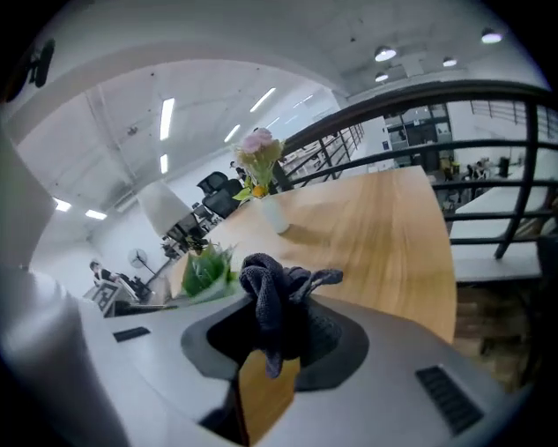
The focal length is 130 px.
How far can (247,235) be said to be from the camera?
54.3cm

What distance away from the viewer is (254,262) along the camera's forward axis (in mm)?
88

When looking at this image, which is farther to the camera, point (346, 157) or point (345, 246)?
point (346, 157)

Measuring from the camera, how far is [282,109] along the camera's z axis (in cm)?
394.5

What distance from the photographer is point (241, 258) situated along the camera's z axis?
0.414 m

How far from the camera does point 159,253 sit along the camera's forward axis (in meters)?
3.988

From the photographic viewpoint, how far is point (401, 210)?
23.4 centimetres

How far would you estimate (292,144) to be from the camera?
2.081 feet

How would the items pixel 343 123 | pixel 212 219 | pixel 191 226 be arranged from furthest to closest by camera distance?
pixel 212 219, pixel 191 226, pixel 343 123

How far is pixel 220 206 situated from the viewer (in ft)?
4.458

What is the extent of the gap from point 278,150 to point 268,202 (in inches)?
5.73

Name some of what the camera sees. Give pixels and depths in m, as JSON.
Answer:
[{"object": "cloth", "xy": [272, 297], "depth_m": 0.070}, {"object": "plant", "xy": [204, 269], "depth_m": 0.180}]

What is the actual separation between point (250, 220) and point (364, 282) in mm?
584

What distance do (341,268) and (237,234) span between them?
0.502 m

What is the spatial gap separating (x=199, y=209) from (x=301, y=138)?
503.3 centimetres

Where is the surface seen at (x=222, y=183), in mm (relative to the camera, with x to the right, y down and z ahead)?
(-527, -372, 1169)

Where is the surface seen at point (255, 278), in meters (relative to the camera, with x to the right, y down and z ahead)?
(-0.014, 0.032, 0.074)

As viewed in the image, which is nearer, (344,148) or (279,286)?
(279,286)
